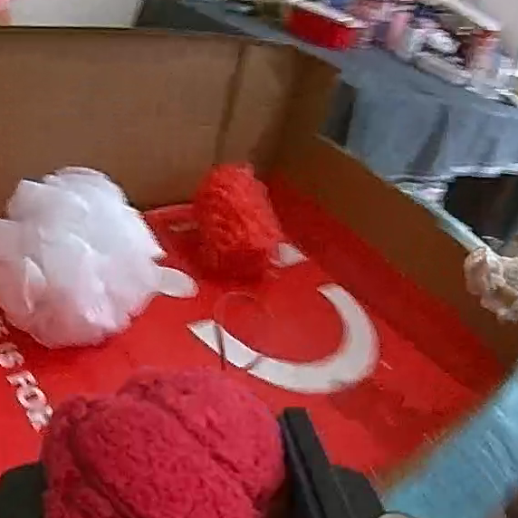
Input: With pixel x growing to the right, is the x of the white cotton wad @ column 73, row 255 minus the x of the red knitted plush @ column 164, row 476 positive or negative?
A. positive
B. negative
Output: B
Input: Is it correct to say that the white cotton wad sits nearer to the camera than the red knitted plush?
A. yes
B. no
Output: B
Input: With the camera held level facing south, which way from centre lies the red knitted plush, east or west?
A. west
B. east
Output: B
Input: Say someone nudges the white cotton wad straight toward the middle of the picture. Would it slide left or right?
A. right
B. left
Output: A
Input: Would a negative result for the width of the white cotton wad minus the width of the red knitted plush indicate a calculation mistake?
A. yes
B. no
Output: A
Input: Is a small cleared corner of the counter enough for the red knitted plush if it's enough for the white cotton wad?
A. no
B. yes
Output: B
